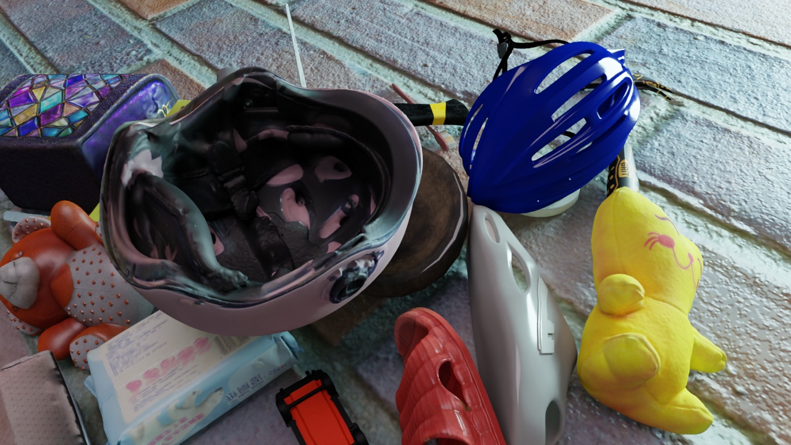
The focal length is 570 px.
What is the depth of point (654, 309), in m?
0.444
